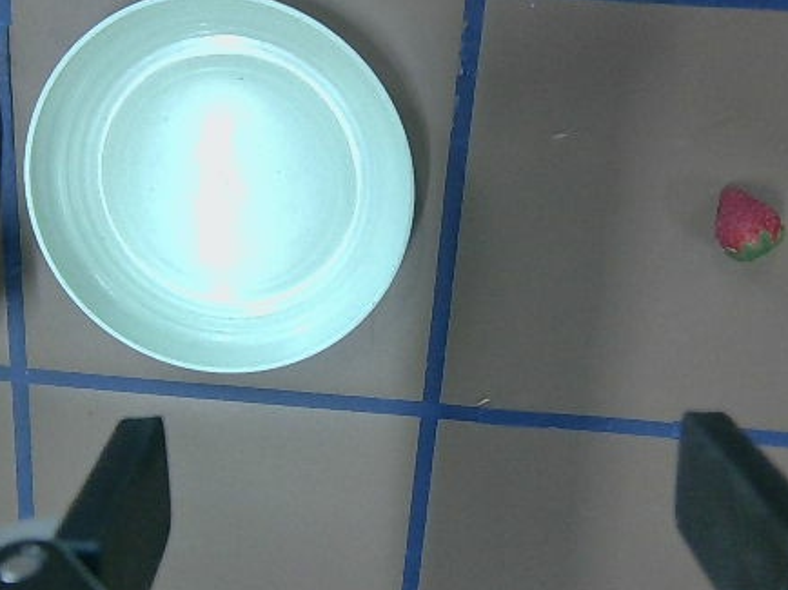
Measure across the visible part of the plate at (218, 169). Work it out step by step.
Actual span ≈ 19.4 cm
Opposite edges: (26, 180), (413, 180)
Span in pixels = 413 − 26 = 387 px
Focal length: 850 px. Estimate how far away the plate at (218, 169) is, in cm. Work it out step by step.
Depth = focal length × actual span / span in pixels = 850 × 19.4 / 387 = 42.6 cm
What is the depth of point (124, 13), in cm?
40.1
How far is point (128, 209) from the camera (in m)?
0.447
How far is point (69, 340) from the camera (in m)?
0.481
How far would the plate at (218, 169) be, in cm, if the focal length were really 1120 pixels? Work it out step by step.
Depth = focal length × actual span / span in pixels = 1120 × 19.4 / 387 = 56.1 cm
